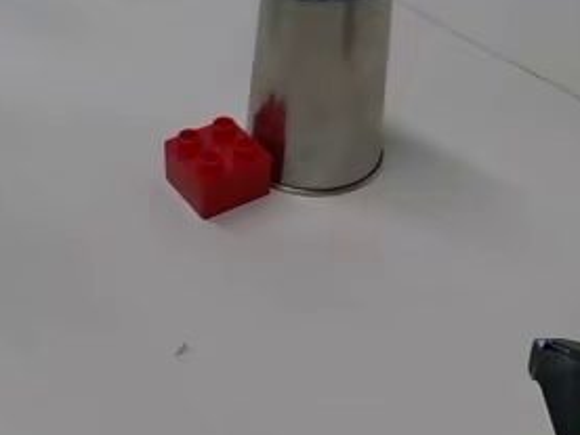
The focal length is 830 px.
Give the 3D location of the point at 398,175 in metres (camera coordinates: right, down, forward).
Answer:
(0.041, -0.016, 0.333)

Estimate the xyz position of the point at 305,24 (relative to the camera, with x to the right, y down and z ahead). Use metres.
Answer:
(0.004, -0.064, 0.288)

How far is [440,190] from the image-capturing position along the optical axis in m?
0.33

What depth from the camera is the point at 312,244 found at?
30.1cm

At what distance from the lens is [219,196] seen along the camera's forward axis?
30.4 cm

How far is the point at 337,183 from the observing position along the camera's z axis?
32.2 cm

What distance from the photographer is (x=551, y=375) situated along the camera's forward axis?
0.340ft

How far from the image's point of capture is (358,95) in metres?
0.31

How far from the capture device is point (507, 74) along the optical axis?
1.282ft

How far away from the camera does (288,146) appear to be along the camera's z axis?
31.3 centimetres

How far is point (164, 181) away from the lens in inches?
12.68
